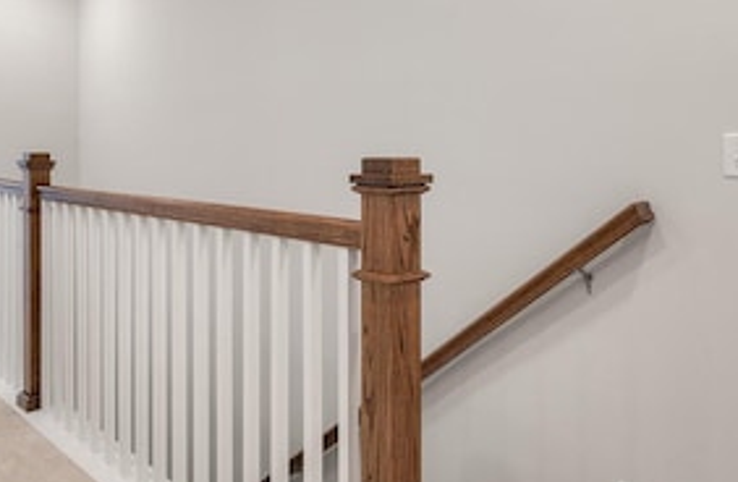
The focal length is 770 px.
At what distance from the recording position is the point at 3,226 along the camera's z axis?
10.6 feet

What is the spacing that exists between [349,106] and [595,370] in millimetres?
1455

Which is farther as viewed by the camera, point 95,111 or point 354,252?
point 95,111

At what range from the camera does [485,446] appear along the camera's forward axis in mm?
2748

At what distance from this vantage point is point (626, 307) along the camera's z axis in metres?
2.27

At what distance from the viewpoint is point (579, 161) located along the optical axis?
2.36m

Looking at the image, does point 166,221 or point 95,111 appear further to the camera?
point 95,111

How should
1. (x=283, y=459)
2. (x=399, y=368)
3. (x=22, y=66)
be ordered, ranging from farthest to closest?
(x=22, y=66) → (x=283, y=459) → (x=399, y=368)

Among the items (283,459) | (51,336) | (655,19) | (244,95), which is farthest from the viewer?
(244,95)

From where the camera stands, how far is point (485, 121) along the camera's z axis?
2.62 meters

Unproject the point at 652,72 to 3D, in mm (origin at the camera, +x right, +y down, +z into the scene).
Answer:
(800, -482, 2149)

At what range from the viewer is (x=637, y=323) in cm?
225

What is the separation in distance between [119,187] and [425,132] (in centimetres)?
273

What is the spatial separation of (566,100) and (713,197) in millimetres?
535

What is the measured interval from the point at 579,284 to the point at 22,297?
6.76ft

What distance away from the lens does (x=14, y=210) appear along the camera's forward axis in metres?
3.13

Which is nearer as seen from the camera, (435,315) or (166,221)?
(166,221)

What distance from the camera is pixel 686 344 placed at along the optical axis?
215 centimetres

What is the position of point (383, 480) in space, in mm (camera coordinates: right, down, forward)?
(26, 433, 1494)

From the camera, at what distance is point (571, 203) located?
2.39 meters

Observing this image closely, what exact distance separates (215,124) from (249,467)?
2.49 meters

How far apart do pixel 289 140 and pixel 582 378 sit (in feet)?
5.73

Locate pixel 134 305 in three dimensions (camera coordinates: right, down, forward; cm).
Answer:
(-69, 18, 229)
